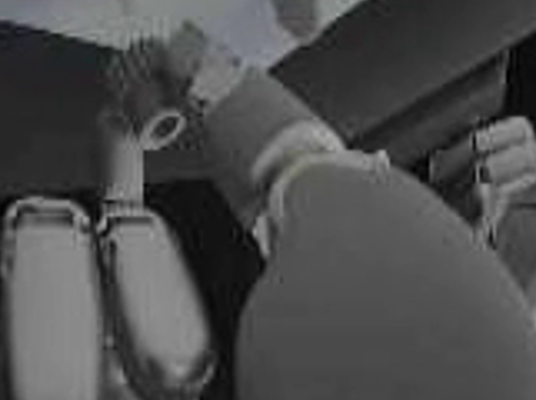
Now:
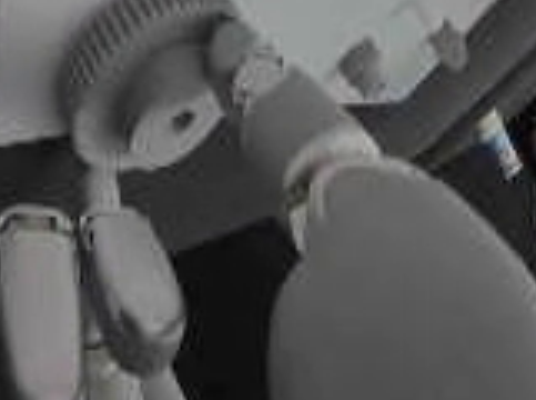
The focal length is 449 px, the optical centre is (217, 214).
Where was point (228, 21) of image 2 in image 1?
moved
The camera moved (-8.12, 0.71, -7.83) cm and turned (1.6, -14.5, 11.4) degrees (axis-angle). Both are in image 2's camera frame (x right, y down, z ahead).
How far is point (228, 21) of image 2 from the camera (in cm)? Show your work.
Same point in image 1: it moved, so can't triangulate
Depth by eye ≈ 11.5 cm
